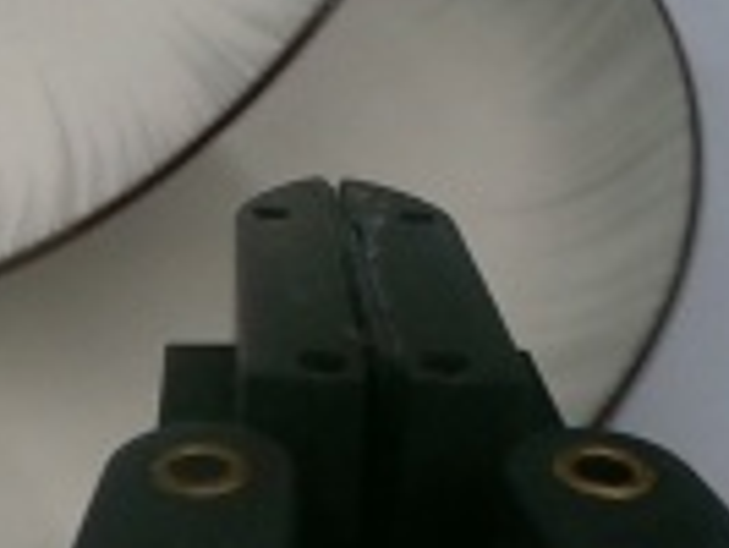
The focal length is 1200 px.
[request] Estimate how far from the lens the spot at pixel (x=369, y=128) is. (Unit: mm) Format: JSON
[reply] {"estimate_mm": 198}
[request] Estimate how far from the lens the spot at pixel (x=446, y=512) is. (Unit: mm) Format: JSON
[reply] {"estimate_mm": 77}
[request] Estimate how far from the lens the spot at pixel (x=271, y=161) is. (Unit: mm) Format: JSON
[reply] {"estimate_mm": 195}
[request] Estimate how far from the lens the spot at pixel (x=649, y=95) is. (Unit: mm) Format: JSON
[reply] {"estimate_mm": 175}
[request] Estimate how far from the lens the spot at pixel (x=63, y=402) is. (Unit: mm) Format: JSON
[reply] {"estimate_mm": 167}
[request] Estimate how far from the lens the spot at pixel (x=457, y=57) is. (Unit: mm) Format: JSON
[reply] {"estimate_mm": 200}
